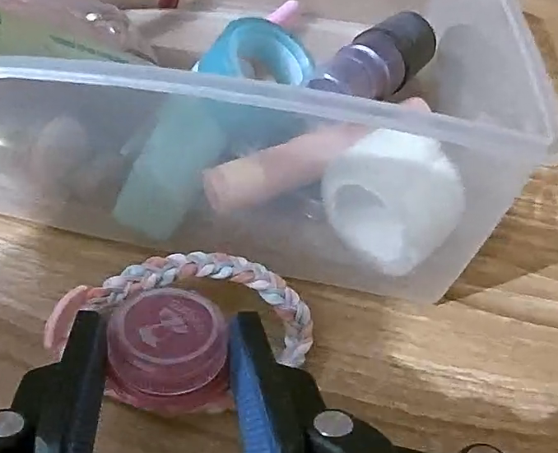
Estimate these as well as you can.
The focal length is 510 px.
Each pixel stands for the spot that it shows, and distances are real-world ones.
(1) Straight-line distance, the spot at pixel (458, 5) to the spot at pixel (444, 301)? Answer in a sentence.
Solution: The estimated distance from the spot at pixel (444, 301) to the spot at pixel (458, 5) is 0.112 meters.
(2) Quick one: depth of the spot at pixel (310, 254)? Answer in a sentence.
Solution: Seen from the camera, the spot at pixel (310, 254) lies at a depth of 0.144 meters.
(3) distance the spot at pixel (230, 233) and the spot at pixel (484, 419)
Answer in a sentence.
Solution: The distance separating the spot at pixel (230, 233) and the spot at pixel (484, 419) is roughly 0.094 meters.
